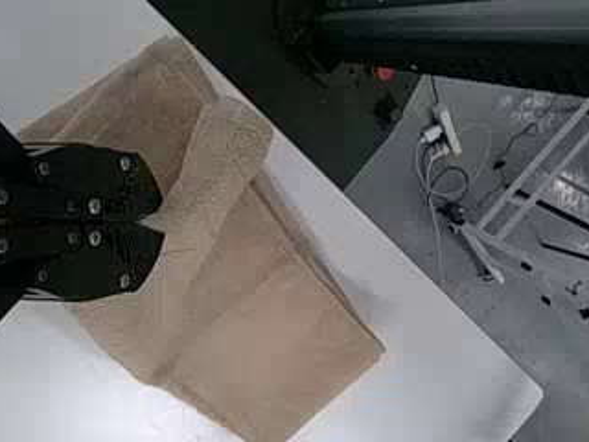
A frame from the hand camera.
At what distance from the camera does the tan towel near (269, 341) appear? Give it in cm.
38.6 cm.
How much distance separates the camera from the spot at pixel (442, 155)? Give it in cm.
153.1 cm.
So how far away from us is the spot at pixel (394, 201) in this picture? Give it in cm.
151.9 cm.
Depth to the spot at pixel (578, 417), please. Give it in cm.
327.9 cm.
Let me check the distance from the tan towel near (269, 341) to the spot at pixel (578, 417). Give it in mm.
4051 mm.
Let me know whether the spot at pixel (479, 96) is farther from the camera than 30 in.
Yes.
